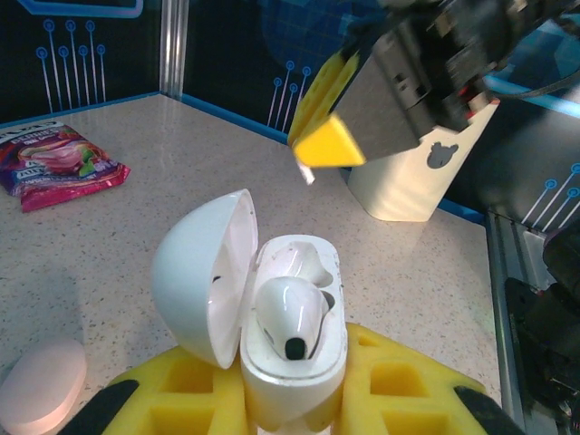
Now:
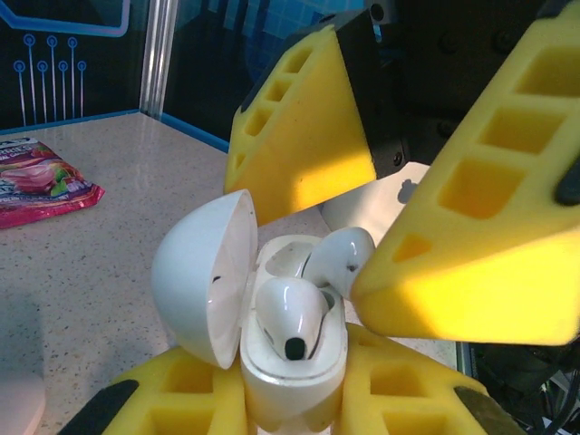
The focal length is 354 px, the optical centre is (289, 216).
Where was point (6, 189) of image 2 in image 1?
[37, 171]
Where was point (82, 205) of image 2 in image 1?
[109, 184]
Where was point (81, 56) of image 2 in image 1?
[99, 40]
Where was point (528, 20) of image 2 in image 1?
out of view
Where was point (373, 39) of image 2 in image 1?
moved
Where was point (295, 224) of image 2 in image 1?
[321, 196]
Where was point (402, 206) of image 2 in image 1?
[434, 171]
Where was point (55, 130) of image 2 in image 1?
[80, 115]
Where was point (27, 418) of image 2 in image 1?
[71, 380]
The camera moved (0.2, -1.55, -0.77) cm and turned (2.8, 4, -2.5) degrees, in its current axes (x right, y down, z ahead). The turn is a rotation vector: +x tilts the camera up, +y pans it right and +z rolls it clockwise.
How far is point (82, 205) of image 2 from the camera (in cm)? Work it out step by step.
Same point in image 1: (109, 184)
Lens distortion: small
With the camera's turn undone = (109, 184) rotated by (-2.8, -4, 2.5) degrees = (79, 192)
Shift in y = 192 - 205 = -13 px
Pixels from centre = 192 - 216 = -24 px
Depth = (focal length · move down - pixels from centre · move ahead) / shift = (354 · (-1.55) - (-24) · (-0.77)) / (-13) = (-548.7 - 18.48) / (-13) = -567.18 / (-13) = 43.6 cm
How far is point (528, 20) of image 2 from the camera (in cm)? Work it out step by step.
Same point in image 1: out of view, so can't triangulate
Depth by eye ≈ 8.4 cm
